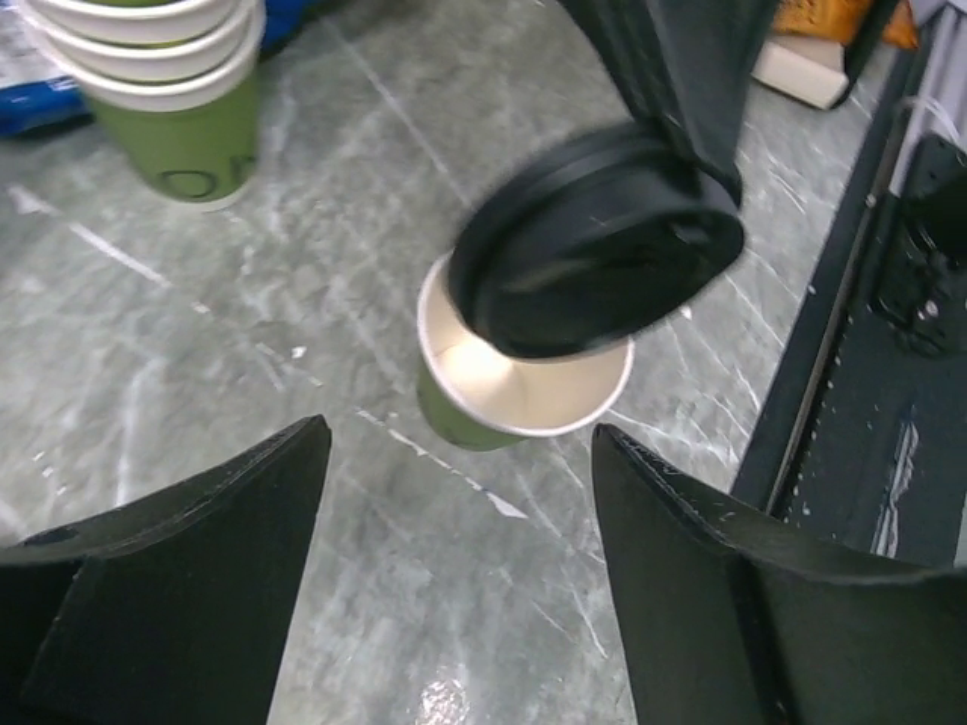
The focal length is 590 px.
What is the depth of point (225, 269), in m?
0.324
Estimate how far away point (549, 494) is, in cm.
32.8
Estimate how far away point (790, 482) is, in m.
0.367
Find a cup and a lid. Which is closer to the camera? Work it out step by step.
Cup: pixel (186, 135), depth ~ 26.3 cm
Lid: pixel (609, 233), depth ~ 13.4 cm
Depths: 13.4 < 26.3
Closer: lid
